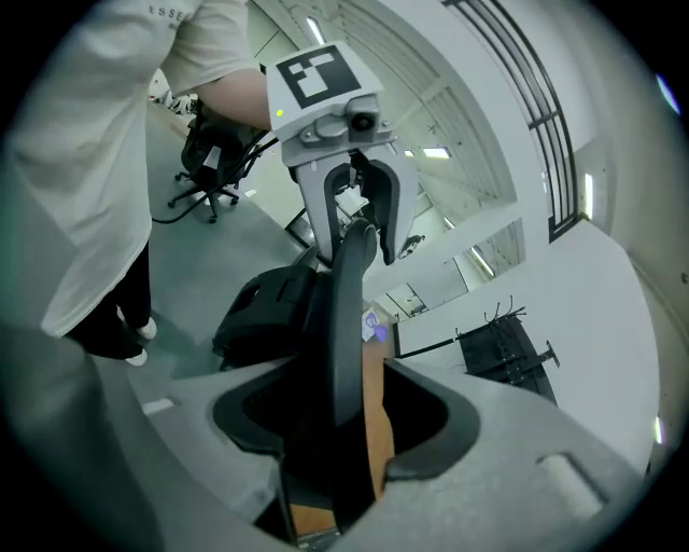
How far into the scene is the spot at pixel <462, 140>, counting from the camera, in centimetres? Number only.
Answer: 168.8
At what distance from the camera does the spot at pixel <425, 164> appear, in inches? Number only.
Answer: 152.8
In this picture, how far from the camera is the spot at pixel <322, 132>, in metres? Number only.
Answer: 0.105
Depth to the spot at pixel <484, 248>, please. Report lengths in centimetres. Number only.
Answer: 335.2
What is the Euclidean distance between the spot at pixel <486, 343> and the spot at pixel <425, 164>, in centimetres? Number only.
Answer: 477.0
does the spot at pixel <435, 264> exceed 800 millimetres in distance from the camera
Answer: yes
